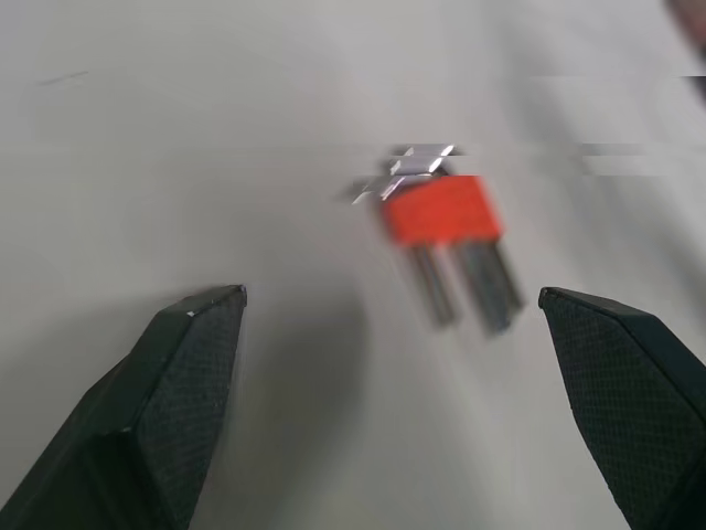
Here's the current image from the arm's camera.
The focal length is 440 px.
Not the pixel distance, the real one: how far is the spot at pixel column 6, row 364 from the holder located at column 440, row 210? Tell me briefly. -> Roughly 124 mm in a straight line.
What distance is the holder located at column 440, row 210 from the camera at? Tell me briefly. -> 150 mm, roughly.
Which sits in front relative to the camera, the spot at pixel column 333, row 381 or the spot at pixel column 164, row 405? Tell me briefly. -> Closer: the spot at pixel column 164, row 405
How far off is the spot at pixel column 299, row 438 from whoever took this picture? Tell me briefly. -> Close to 99 mm.
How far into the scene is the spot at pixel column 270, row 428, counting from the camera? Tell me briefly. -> About 97 mm from the camera.
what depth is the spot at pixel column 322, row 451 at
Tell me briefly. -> Close to 101 mm.
